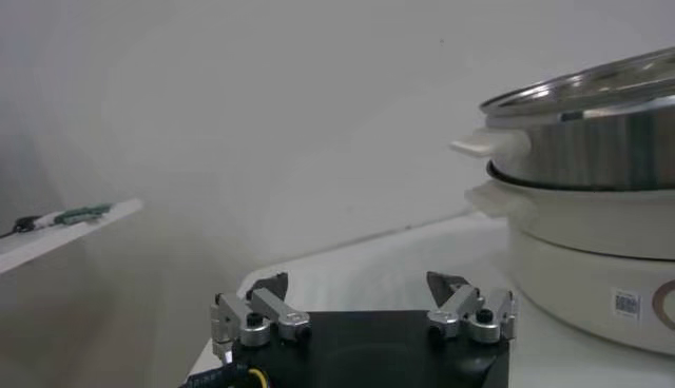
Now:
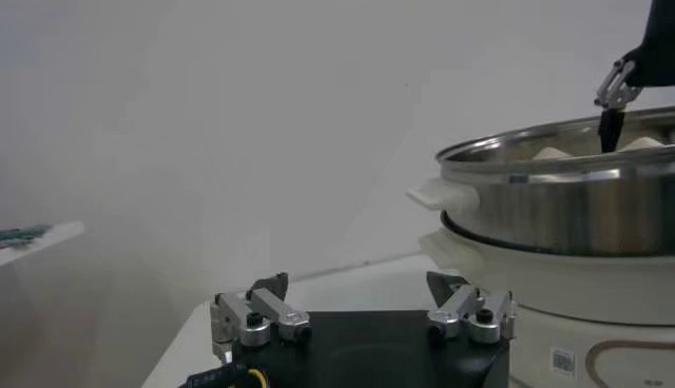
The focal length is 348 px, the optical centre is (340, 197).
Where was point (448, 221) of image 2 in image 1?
[495, 172]
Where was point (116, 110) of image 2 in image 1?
[161, 92]
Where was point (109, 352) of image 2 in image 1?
[173, 319]
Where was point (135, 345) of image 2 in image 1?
[196, 312]
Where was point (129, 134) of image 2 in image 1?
[174, 114]
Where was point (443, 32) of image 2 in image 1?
out of view
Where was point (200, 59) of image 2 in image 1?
[235, 34]
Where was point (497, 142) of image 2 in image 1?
[544, 90]
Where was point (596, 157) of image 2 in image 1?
[665, 80]
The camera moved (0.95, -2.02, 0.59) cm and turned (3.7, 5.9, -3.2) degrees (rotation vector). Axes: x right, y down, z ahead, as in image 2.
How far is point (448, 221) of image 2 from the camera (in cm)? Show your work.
Same point in image 1: (495, 172)
Lens distortion: small
With the camera's turn undone = (495, 172) rotated by (-3.7, -5.9, 3.2) degrees = (454, 202)
Disparity in y = 202 - 221 = -19 px
Pixels from centre = 202 - 197 = 5 px
Depth = (focal length × move down - pixels from centre × move ahead) / disparity = (348 × (-2.02) - 5 × 0.59) / (-19) = (-702.96 - 2.95) / (-19) = -705.91 / (-19) = 37.2 cm
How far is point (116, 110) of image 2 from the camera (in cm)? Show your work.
Same point in image 1: (161, 92)
Lens distortion: small
With the camera's turn undone = (161, 92) rotated by (-3.7, -5.9, 3.2) degrees = (123, 99)
Disparity in y = 99 - 110 = -11 px
Pixels from centre = 99 - 197 = -98 px
Depth = (focal length × move down - pixels from centre × move ahead) / disparity = (348 × (-2.02) - (-98) × 0.59) / (-11) = (-702.96 - (-57.82)) / (-11) = -645.14 / (-11) = 58.6 cm
